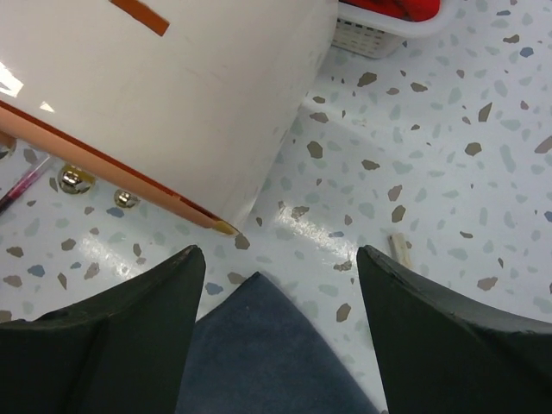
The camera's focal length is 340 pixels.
Is the dark blue cloth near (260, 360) positioned to the left or right of the gripper in this frame?
=> left
How far forward until the jaws are level with the dark blue cloth (inches)? Number only.
=> 0.8
